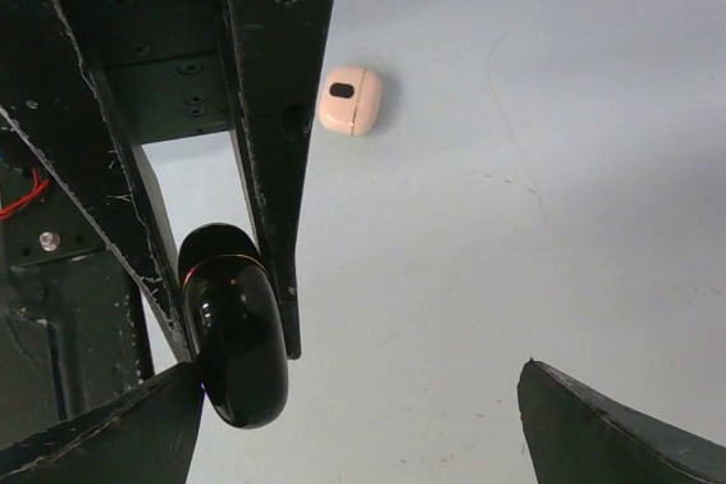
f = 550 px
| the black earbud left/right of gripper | Left |
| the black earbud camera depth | 13cm |
